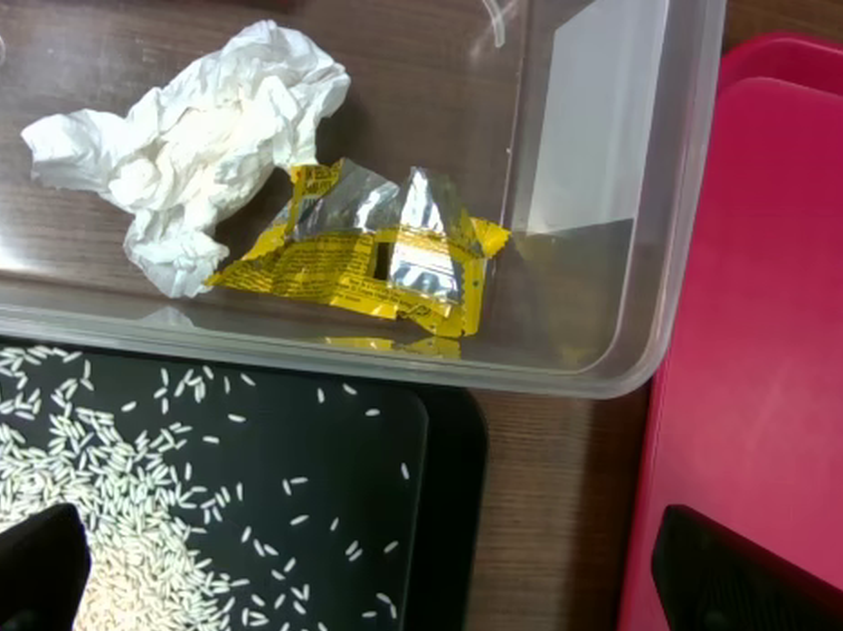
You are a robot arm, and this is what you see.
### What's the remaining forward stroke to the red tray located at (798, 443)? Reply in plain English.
For the fingertips to be even with the red tray, the arm must advance 15.5 cm.

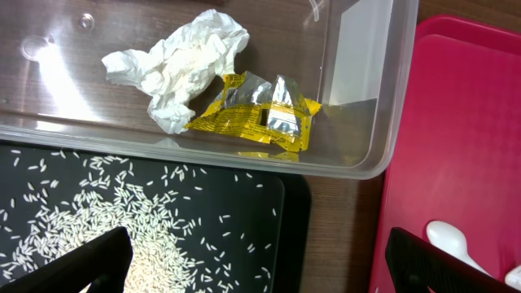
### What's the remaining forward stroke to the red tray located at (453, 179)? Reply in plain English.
For the fingertips to be even with the red tray, the arm must advance 16.5 cm.

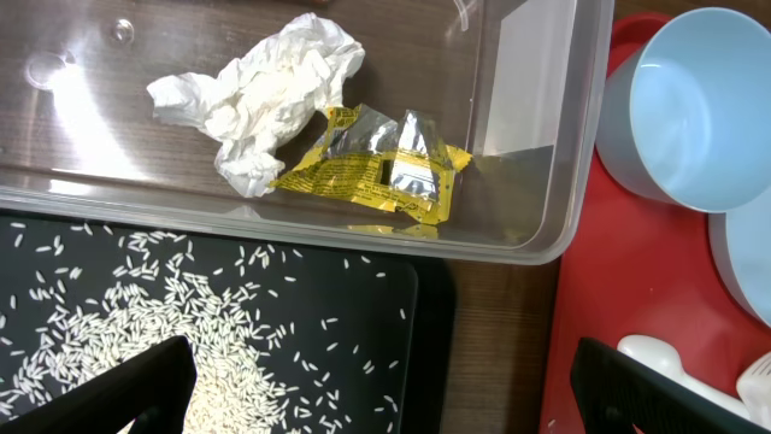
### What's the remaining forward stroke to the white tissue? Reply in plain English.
For the fingertips to be even with the white tissue, the arm must advance 12.6 cm.

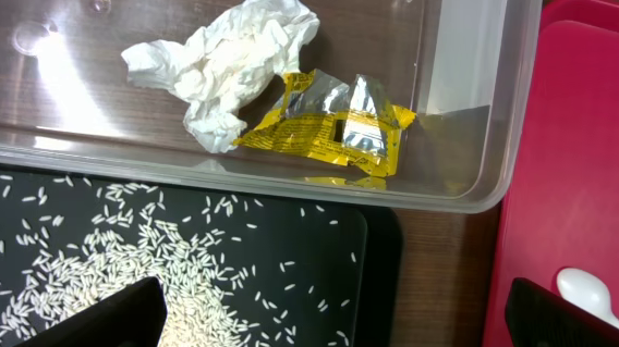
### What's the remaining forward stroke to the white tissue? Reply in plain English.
For the fingertips to be even with the white tissue, the arm must advance 12.6 cm.

